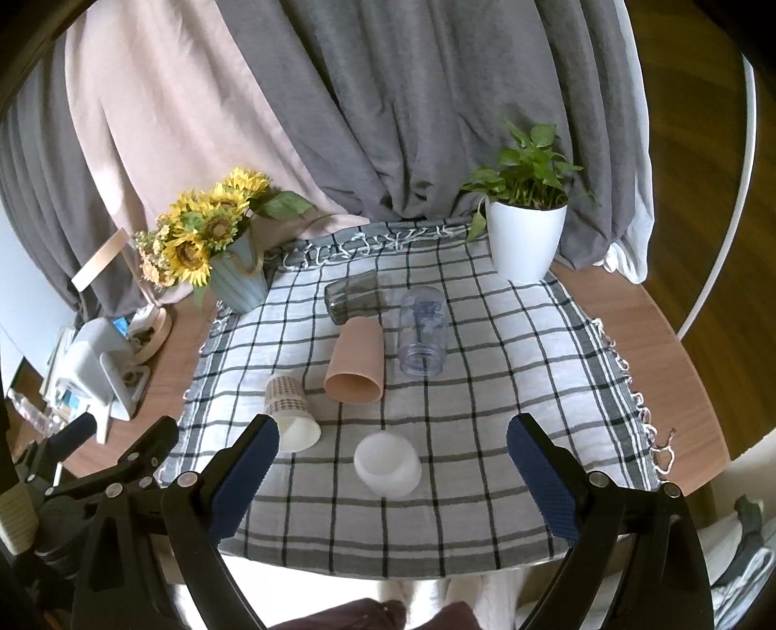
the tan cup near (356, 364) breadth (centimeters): 7.0
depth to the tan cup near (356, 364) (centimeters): 35.8
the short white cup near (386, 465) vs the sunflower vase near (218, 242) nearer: short white cup
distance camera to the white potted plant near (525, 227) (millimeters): 403
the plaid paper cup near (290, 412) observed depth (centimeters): 32.8
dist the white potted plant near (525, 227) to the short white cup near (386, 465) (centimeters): 38.0
